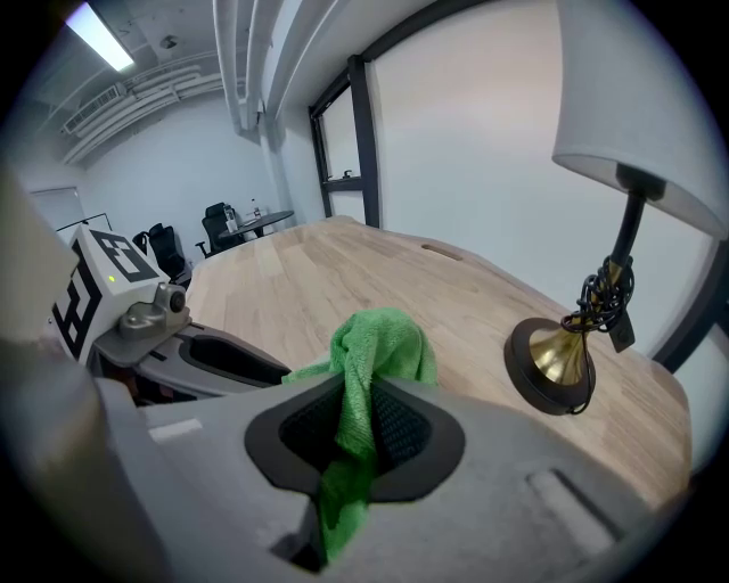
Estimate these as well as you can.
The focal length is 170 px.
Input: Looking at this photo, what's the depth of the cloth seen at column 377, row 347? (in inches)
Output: 4.1 in
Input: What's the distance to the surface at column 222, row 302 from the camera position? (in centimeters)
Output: 33.3 cm
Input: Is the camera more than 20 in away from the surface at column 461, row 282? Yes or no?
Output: no
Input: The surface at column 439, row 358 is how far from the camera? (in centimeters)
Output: 18.5 cm
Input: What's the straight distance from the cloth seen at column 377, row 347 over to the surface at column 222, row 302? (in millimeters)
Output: 400 mm
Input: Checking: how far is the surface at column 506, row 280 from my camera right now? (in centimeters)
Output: 28.1 cm
